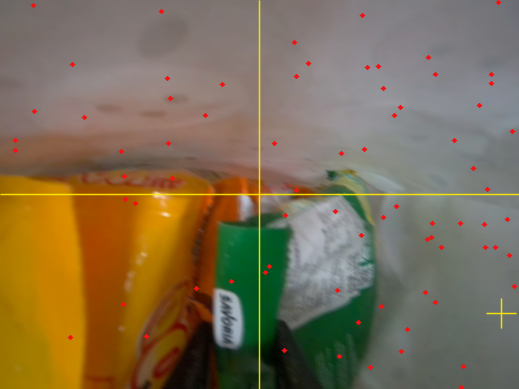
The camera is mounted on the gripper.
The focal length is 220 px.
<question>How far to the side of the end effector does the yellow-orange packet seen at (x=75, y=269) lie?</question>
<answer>left: 1.9 in</answer>
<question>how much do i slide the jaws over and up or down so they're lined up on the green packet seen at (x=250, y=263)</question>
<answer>right: 0.2 in; up: 1.5 in</answer>
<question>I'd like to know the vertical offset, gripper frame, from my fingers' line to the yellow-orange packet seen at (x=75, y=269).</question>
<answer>up: 1.7 in</answer>
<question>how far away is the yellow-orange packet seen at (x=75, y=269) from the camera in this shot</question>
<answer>2.6 in</answer>
